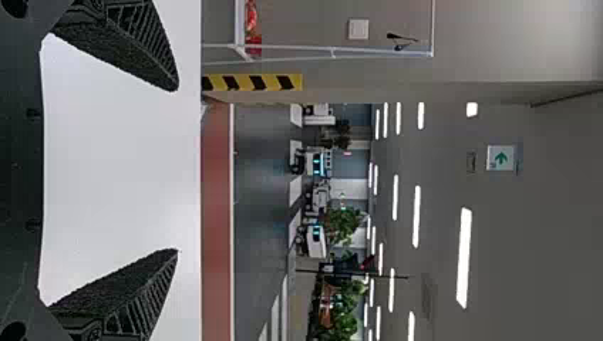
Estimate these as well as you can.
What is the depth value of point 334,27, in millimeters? About 1981 millimeters.
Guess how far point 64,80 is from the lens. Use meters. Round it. About 0.29 meters.
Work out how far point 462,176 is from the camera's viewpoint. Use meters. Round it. About 4.04 meters.
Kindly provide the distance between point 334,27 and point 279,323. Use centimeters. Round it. About 536 centimeters.
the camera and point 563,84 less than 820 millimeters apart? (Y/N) N.
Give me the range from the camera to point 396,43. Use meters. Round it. About 1.92 meters.
